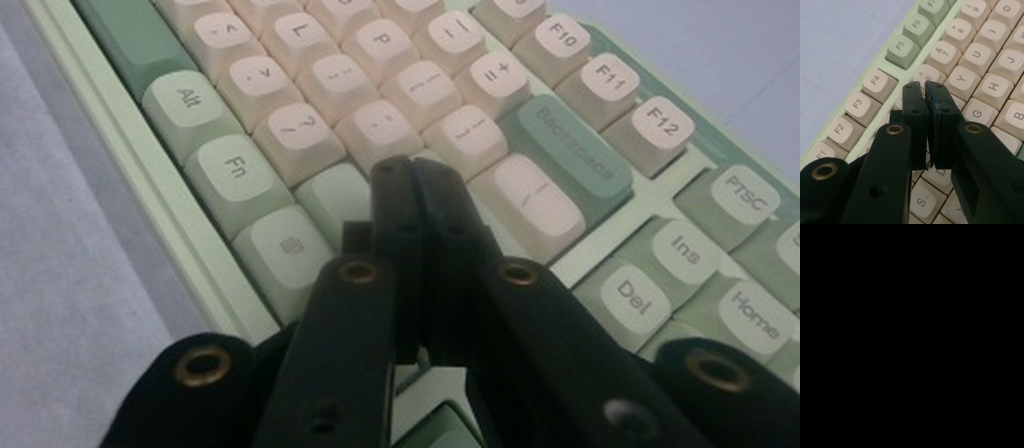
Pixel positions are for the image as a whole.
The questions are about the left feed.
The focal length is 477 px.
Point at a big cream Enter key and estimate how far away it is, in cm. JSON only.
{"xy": [526, 199], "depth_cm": 11.6}
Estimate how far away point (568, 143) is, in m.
0.124
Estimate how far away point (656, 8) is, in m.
0.233
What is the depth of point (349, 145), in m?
0.121
